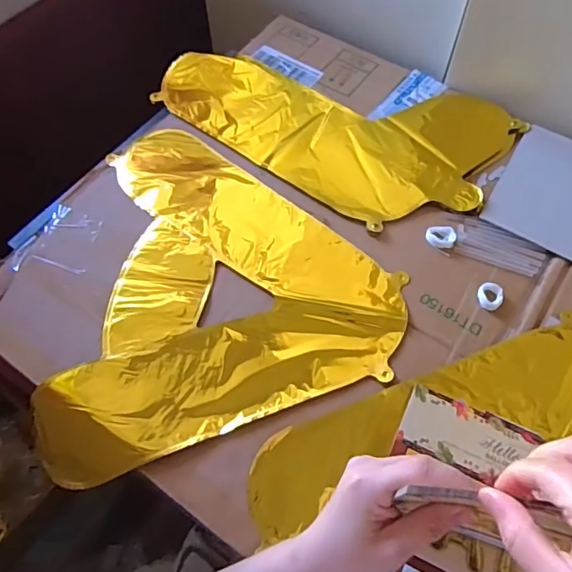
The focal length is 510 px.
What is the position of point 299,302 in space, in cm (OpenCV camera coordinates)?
(1.3, 1.6, 51.7)

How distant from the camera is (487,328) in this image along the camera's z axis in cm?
50.1

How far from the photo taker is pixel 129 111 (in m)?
1.170

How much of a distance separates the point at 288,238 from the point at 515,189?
26.1cm

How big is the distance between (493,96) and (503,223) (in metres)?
0.218

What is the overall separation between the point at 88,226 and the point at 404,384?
1.231ft

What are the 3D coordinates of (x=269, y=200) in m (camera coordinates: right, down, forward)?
(-0.018, -0.095, 0.571)

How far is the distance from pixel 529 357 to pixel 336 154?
30.5cm

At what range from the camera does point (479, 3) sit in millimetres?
594

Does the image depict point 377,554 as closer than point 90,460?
Yes

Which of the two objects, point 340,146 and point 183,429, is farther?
point 340,146

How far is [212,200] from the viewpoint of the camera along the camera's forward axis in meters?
0.575

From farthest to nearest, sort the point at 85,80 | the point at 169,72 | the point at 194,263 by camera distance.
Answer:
1. the point at 85,80
2. the point at 169,72
3. the point at 194,263

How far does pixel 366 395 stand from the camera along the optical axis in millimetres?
468

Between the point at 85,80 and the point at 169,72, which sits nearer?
the point at 169,72

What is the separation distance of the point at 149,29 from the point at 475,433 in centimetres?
107.4

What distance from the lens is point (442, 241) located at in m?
0.543

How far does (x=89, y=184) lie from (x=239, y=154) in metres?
0.183

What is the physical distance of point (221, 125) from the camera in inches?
25.37

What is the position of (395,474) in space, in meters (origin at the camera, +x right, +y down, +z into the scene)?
(0.063, 0.109, 0.297)

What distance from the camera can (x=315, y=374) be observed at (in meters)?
0.483

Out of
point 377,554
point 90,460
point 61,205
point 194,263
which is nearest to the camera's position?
point 377,554

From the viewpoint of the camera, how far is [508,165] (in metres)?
0.594
